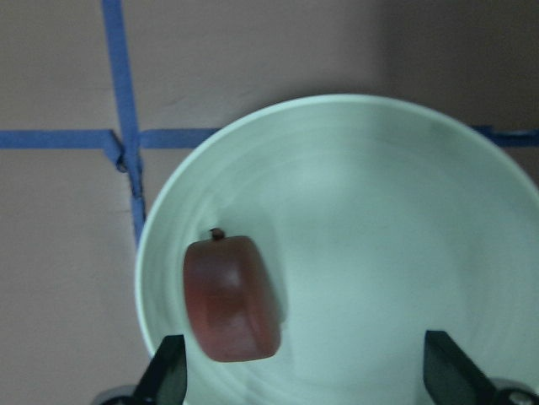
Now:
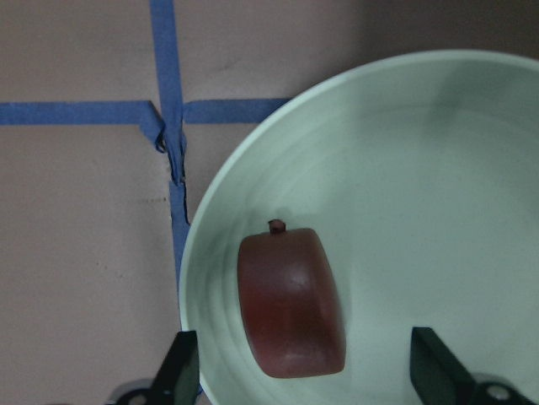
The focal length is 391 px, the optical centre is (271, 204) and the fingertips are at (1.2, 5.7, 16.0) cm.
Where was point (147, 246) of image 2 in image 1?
[114, 251]
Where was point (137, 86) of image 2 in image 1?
[101, 118]
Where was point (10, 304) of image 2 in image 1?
out of view
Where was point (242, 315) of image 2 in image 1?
[187, 308]
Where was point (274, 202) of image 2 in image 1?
[218, 213]
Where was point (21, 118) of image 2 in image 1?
[6, 143]
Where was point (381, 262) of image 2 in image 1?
[312, 264]
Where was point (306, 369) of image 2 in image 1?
[241, 354]
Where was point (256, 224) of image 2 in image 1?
[203, 231]
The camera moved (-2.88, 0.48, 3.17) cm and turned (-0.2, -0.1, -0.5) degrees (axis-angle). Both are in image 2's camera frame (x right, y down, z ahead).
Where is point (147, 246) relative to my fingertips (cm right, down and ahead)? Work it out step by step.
In image 1: (114, 251)
Lens distortion: small
Without the rotation = (114, 251) rotated by (0.2, 0.1, 0.5) degrees = (114, 248)
Parallax in x = 114 - 147 = -33 px
Pixels from centre = 114 - 271 = -157 px
Depth = (focal length × move right - pixels from centre × move ahead) / parallax = (391 × (-2.88) - (-157) × 3.17) / (-33) = (-1126.08 - (-497.69)) / (-33) = -628.39 / (-33) = 19.0 cm
Right of the camera = (x - centre x) × depth / focal length = (147 - 271) × 19.0 / 391 = -6.0 cm
Down from the camera = (y - centre y) × depth / focal length = (246 - 204) × 19.0 / 391 = 2.0 cm
Offset = (right, down, depth) - fingertips = (-6.0, 2.0, 19.0) - (1.2, 5.7, 16.0) = (-7.2, -3.7, 3.0) cm
Would the fingertips close on that exact spot? no
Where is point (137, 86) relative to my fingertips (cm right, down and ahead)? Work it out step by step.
In image 1: (101, 118)
Lens distortion: small
Without the rotation = (101, 118) rotated by (0.2, 0.1, 0.5) degrees = (102, 115)
Parallax in x = 102 - 137 = -35 px
Pixels from centre = 102 - 271 = -169 px
Depth = (focal length × move right - pixels from centre × move ahead) / parallax = (391 × (-2.88) - (-169) × 3.17) / (-35) = (-1126.08 - (-535.73)) / (-35) = -590.35 / (-35) = 16.9 cm
Right of the camera = (x - centre x) × depth / focal length = (137 - 271) × 16.9 / 391 = -5.8 cm
Down from the camera = (y - centre y) × depth / focal length = (86 - 204) × 16.9 / 391 = -5.1 cm
Offset = (right, down, depth) - fingertips = (-5.8, -5.1, 16.9) - (1.2, 5.7, 16.0) = (-7.0, -10.8, 0.9) cm
Would the fingertips close on that exact spot? no
